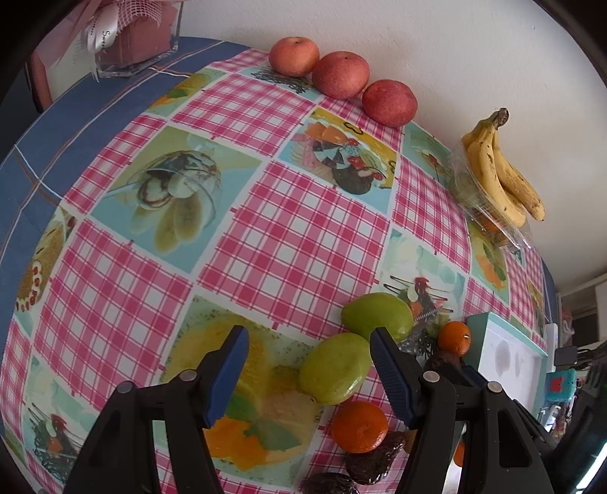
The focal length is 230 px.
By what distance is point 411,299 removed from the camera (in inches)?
7.50

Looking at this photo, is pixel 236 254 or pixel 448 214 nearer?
pixel 236 254

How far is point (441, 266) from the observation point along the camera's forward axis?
0.691 feet

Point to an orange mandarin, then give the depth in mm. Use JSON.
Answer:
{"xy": [360, 426], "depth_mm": 118}

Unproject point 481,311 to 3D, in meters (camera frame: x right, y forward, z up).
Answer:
(0.205, 0.216, -0.052)

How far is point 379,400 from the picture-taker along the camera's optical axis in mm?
155

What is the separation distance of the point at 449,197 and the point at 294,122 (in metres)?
0.221

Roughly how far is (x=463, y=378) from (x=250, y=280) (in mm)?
163

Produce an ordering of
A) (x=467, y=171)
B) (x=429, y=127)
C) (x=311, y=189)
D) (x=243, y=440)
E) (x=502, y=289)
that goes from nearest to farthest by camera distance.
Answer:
1. (x=243, y=440)
2. (x=311, y=189)
3. (x=467, y=171)
4. (x=502, y=289)
5. (x=429, y=127)

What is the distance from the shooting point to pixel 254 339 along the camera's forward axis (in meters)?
0.142

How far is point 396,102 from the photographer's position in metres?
0.223

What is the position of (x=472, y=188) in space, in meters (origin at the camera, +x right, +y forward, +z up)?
(0.199, 0.217, 0.096)

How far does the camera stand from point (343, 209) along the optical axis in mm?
192

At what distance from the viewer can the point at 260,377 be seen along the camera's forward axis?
0.136m

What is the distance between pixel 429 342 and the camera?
0.185 meters

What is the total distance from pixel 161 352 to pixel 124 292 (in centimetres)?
4.8

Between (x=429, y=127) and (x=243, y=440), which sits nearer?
(x=243, y=440)

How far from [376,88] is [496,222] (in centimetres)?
23.3
